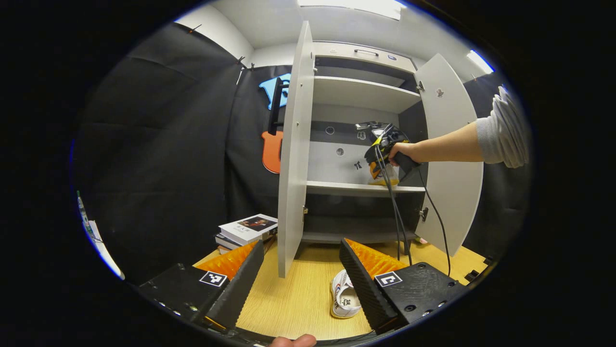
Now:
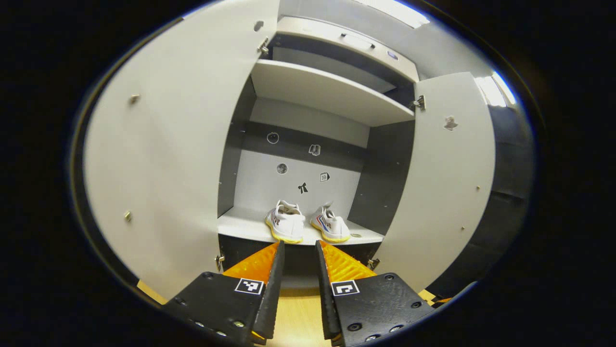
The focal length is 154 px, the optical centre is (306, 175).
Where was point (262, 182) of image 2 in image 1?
[326, 164]
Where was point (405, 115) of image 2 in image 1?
[415, 98]
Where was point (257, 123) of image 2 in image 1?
[317, 121]
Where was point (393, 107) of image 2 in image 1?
[405, 94]
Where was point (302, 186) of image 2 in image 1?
[357, 163]
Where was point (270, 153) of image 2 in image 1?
[330, 142]
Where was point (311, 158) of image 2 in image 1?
[360, 142]
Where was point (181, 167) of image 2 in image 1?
[302, 124]
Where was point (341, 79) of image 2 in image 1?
[366, 82]
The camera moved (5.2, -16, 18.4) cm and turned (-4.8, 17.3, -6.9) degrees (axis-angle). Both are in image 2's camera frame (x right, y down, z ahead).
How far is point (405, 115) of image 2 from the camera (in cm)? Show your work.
In image 1: (415, 98)
Lens distortion: too large to triangulate
Depth ≈ 36.8 cm
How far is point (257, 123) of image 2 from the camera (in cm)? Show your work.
In image 1: (317, 121)
Lens distortion: too large to triangulate
Depth ≈ 52.1 cm
